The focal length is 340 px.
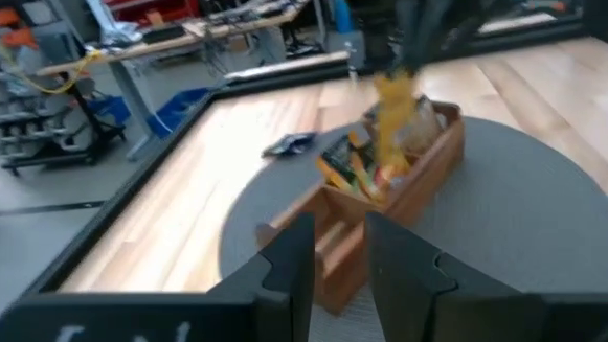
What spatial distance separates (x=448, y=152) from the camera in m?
0.344

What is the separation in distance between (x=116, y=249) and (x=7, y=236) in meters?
2.393

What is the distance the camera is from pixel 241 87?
29.16 inches

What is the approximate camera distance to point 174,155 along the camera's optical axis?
0.576 metres

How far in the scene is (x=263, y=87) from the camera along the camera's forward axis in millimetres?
723

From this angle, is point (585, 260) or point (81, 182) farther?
point (81, 182)

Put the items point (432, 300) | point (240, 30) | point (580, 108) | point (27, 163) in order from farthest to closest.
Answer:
point (27, 163) > point (240, 30) > point (580, 108) > point (432, 300)

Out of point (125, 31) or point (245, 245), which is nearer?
point (245, 245)

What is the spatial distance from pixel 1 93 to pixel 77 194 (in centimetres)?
91.3

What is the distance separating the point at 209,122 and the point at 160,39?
1.722 meters

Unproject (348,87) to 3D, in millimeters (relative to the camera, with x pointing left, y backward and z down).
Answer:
(-85, -636, -158)

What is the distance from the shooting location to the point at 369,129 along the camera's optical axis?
34.8 centimetres

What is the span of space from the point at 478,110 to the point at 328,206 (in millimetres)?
280

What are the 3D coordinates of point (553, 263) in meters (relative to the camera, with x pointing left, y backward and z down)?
(-0.192, -0.256, 0.071)

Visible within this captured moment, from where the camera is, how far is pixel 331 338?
25.1 centimetres

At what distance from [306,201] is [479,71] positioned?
429 millimetres

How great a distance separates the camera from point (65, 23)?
2.148 m

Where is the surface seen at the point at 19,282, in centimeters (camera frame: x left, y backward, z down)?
(145.2, -173.8, 57.2)

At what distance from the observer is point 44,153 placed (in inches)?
109.12

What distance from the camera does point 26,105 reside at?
246.7 cm

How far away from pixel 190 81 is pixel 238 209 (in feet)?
10.895

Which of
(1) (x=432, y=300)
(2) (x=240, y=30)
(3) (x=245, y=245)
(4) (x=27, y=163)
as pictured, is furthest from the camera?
(4) (x=27, y=163)

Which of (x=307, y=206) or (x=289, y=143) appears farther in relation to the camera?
(x=289, y=143)
